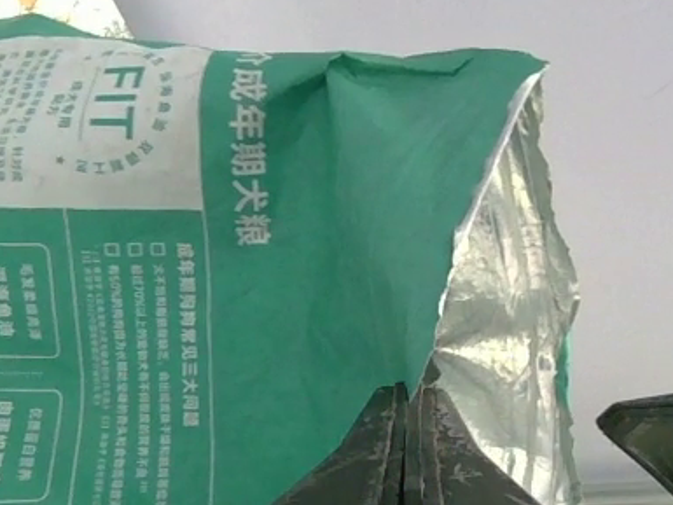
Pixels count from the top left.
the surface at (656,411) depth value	0.29 m.
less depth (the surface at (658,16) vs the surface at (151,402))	The surface at (151,402).
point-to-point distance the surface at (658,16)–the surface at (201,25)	0.37 m.
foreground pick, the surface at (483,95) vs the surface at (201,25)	The surface at (483,95).
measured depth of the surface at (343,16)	0.62 m.
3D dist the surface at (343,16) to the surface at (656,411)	0.43 m.
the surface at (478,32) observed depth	0.60 m.
